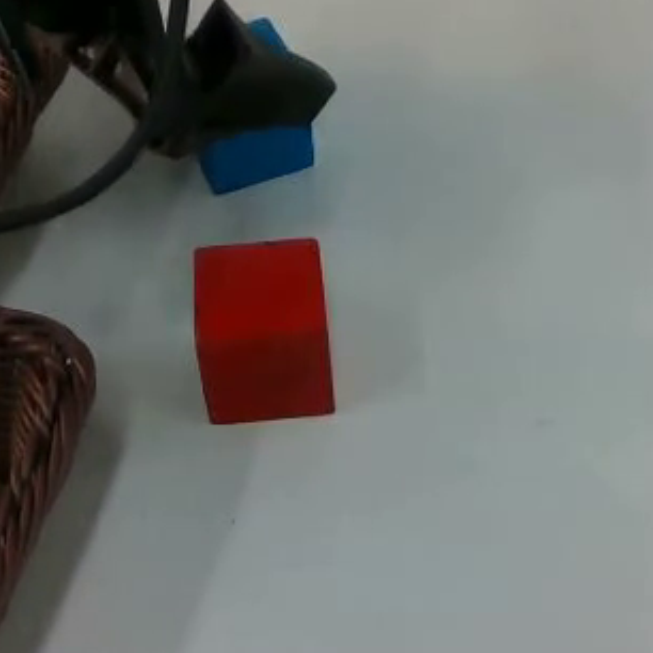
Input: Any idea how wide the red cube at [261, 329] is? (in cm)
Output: Probably around 4.8 centimeters.
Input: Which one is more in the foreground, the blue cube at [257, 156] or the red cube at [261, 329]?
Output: Going with the red cube.
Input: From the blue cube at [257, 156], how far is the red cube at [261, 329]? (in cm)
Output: About 14.1 centimeters.
